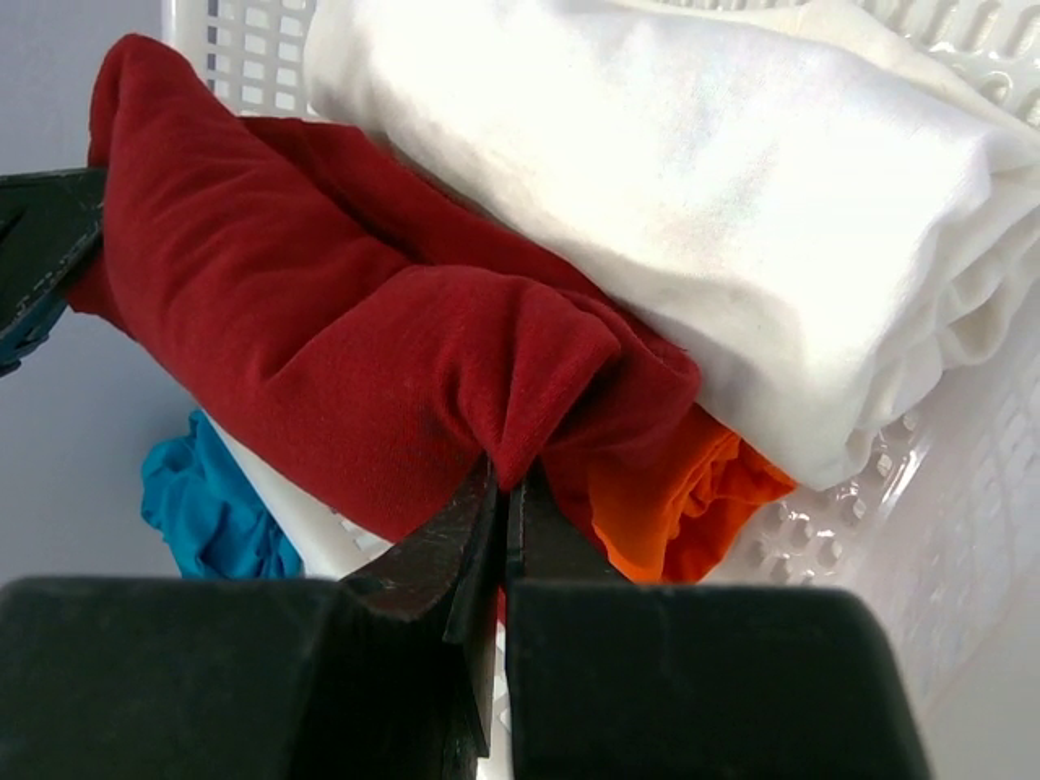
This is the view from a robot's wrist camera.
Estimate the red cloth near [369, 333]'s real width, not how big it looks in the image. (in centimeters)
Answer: 9.6 cm.
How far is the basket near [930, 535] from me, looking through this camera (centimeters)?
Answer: 17.5 cm.
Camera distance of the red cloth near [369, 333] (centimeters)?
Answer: 15.7 cm.
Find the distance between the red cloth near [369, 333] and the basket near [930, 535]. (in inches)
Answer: 6.3 in.
